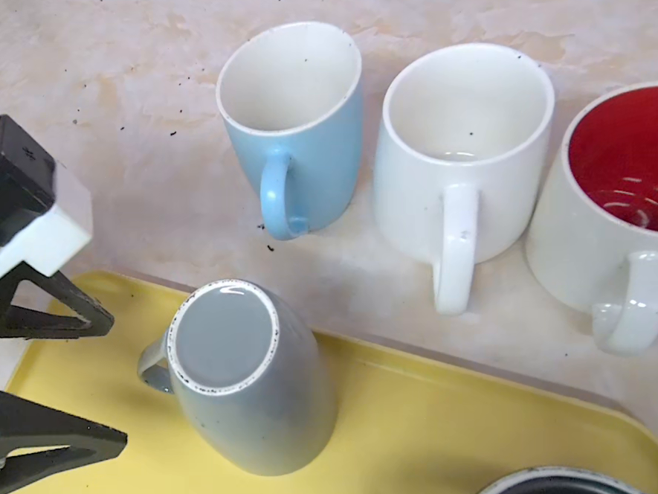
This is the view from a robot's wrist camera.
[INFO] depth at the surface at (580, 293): 30 centimeters
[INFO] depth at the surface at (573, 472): 18 centimeters
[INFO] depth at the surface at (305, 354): 23 centimeters
